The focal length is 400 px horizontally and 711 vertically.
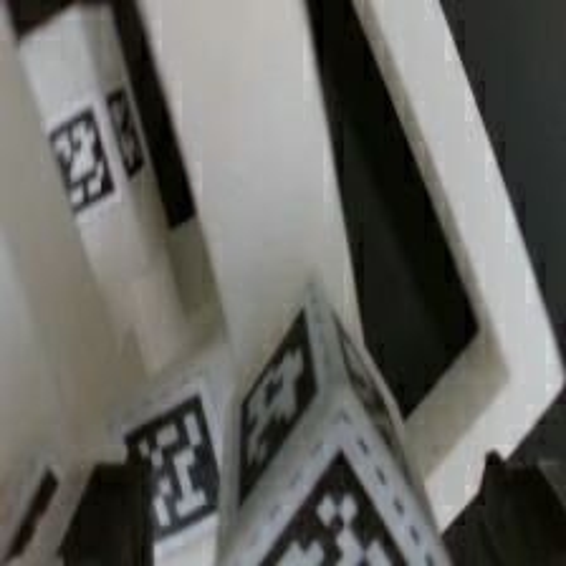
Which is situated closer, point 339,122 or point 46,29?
point 46,29

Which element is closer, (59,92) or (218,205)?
(218,205)

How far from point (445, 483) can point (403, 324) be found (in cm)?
4.7

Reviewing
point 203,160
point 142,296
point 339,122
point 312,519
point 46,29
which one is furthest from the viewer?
point 339,122

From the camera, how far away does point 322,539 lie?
69 mm

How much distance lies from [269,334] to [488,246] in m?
0.117

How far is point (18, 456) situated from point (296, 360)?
69 millimetres

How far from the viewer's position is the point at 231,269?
9.3cm

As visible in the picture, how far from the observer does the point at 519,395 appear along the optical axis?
18.3cm

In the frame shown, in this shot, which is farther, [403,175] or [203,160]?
[403,175]

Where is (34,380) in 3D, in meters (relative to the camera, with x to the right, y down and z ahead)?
(-0.059, 0.013, 0.094)

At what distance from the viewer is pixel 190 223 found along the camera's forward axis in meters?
0.187

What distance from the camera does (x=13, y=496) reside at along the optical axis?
0.087 metres

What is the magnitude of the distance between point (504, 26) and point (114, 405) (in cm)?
18.3

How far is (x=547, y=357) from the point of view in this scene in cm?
18.0

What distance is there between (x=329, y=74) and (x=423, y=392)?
0.106 meters

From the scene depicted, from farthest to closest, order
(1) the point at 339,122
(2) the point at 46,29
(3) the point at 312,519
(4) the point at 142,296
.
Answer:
(1) the point at 339,122
(4) the point at 142,296
(2) the point at 46,29
(3) the point at 312,519

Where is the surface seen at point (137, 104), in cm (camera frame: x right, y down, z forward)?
(-6.7, -4.4, 17.9)

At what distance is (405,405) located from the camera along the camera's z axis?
0.702 ft

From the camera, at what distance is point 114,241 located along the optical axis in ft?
0.510

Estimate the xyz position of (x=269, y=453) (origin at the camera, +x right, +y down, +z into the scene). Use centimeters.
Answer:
(-0.3, 1.8, 7.4)

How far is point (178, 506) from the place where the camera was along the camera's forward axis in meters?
0.106

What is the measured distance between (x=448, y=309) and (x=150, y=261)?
14.5 centimetres
